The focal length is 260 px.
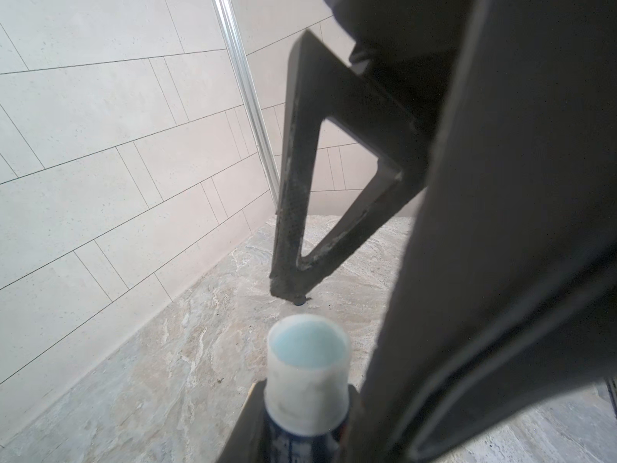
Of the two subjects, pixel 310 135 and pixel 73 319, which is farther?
pixel 73 319

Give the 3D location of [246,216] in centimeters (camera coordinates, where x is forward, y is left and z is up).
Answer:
(82.2, 20.2, 4.2)

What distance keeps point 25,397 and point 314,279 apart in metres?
0.64

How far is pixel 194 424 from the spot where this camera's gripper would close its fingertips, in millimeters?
346

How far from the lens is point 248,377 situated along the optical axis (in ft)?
1.24

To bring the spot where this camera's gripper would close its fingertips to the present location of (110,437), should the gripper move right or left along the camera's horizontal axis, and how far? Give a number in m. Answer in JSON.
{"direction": "left", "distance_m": 0.281}

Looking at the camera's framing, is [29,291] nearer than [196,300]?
Yes

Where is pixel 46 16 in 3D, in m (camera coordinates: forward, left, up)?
(0.439, 0.441, 0.339)

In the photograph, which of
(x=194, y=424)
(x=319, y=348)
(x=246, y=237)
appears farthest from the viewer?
(x=246, y=237)

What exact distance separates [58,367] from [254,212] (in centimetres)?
56.9

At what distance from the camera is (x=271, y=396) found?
0.07 m

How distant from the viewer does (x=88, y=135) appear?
0.49 m

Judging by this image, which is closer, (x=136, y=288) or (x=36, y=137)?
(x=36, y=137)

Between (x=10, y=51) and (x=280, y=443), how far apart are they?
656mm

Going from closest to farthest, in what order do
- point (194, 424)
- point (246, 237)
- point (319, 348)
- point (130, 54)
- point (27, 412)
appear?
1. point (319, 348)
2. point (194, 424)
3. point (27, 412)
4. point (130, 54)
5. point (246, 237)

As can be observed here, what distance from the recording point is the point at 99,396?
1.350 feet

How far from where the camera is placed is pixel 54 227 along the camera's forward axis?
1.477ft

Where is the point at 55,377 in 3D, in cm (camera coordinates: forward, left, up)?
(44.8, 47.1, -25.3)

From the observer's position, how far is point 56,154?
0.45 m

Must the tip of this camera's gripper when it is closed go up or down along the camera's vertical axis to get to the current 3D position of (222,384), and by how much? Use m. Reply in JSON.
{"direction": "down", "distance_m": 0.162}

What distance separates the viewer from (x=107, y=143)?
515 millimetres

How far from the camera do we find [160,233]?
0.60m

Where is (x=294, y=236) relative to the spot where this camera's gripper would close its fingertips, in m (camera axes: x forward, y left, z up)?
(0.003, 0.001, 0.054)

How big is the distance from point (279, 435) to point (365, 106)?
0.10 meters

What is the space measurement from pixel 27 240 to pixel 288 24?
0.69m

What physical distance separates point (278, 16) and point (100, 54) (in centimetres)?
39.9

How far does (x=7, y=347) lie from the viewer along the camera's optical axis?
400mm
